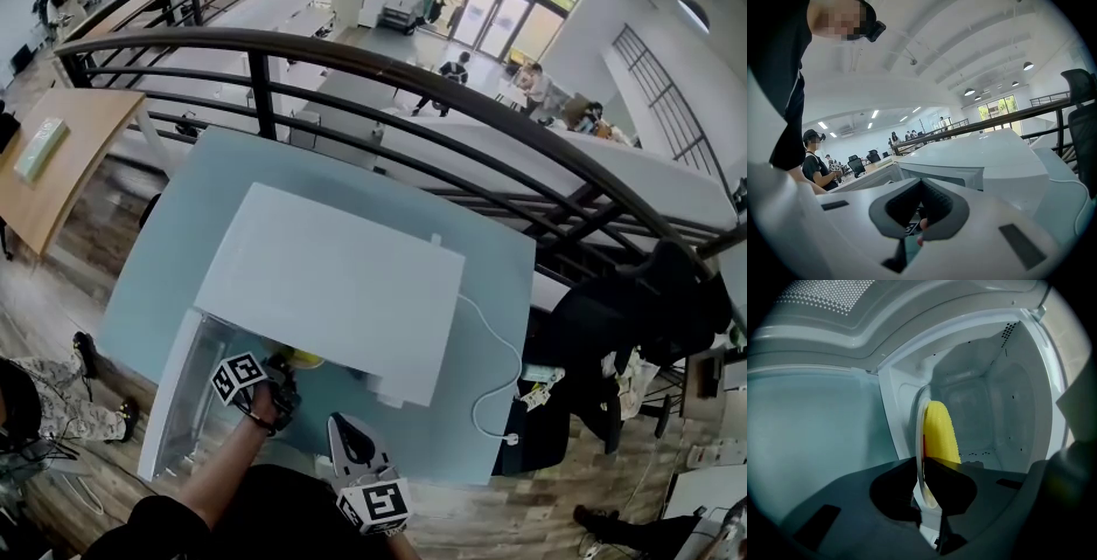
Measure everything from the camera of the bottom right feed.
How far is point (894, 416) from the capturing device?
4.19 inches

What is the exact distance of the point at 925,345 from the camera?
0.072 meters

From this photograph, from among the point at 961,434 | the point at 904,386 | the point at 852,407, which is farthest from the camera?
the point at 961,434

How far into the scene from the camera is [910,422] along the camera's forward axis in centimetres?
11.7

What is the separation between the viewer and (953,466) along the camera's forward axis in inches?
2.76

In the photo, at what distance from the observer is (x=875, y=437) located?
0.110m

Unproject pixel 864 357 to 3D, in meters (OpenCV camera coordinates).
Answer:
(-0.066, -0.071, 0.071)

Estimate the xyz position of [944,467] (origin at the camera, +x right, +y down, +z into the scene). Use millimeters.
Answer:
(22, 47, 72)

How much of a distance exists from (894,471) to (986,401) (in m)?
0.310

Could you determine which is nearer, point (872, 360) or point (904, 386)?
point (872, 360)

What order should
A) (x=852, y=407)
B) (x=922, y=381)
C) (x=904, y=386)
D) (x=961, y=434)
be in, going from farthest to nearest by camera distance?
(x=961, y=434), (x=922, y=381), (x=904, y=386), (x=852, y=407)

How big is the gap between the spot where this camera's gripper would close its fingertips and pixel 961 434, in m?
0.223

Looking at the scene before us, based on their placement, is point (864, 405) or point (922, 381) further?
point (922, 381)

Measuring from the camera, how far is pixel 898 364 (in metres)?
0.099

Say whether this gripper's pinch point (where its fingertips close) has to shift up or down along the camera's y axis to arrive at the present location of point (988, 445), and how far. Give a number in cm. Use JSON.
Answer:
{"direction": "down", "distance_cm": 4.7}

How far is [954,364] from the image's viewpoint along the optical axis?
0.550ft

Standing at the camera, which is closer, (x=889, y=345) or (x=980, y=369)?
(x=889, y=345)

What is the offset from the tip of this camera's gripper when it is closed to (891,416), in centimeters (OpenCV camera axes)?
(-4.9, -5.6, -0.1)

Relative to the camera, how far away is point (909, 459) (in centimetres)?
9.4

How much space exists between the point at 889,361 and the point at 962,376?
8.86 inches

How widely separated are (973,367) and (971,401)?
0.361 ft

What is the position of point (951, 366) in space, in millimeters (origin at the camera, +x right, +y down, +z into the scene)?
(70, -126, 172)

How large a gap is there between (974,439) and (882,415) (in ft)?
1.014

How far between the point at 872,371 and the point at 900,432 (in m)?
0.099

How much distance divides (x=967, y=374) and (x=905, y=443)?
260 mm

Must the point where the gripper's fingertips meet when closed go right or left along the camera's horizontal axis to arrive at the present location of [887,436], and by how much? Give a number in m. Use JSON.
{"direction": "left", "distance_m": 0.064}

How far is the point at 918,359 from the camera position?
0.100 meters
